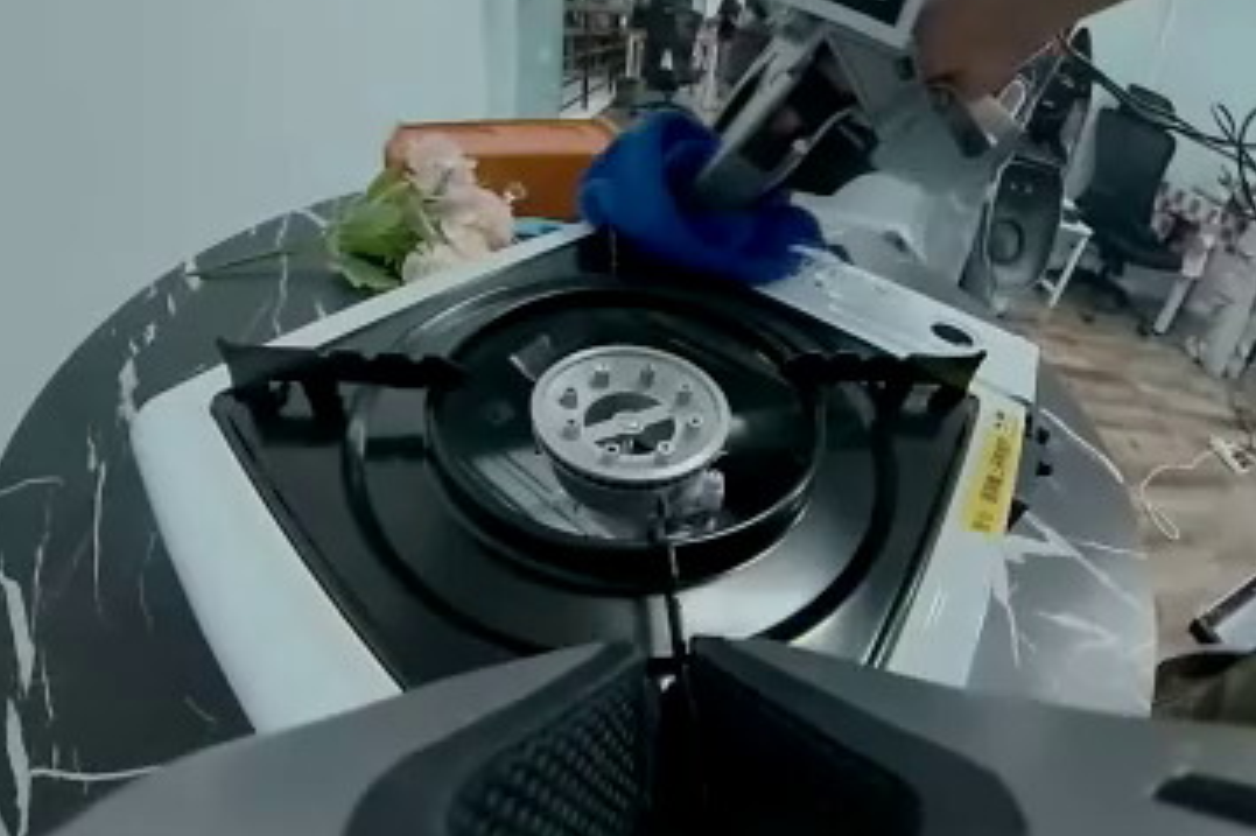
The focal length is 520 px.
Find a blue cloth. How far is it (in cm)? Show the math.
Location: (634, 187)
Edges: (612, 145), (770, 277)
Span in pixels = √((770 - 612)² + (277 - 145)²) = 206 px
True span ≈ 10.5 cm
Distance from the camera = focal length · true span / span in pixels = 520 · 10.5 / 206 = 26.5 cm
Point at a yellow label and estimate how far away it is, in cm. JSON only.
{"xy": [984, 505], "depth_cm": 16.0}
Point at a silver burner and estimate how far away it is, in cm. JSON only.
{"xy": [628, 421], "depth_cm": 15.7}
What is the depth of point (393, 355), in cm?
16.7
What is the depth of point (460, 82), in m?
1.60
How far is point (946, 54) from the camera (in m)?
0.20
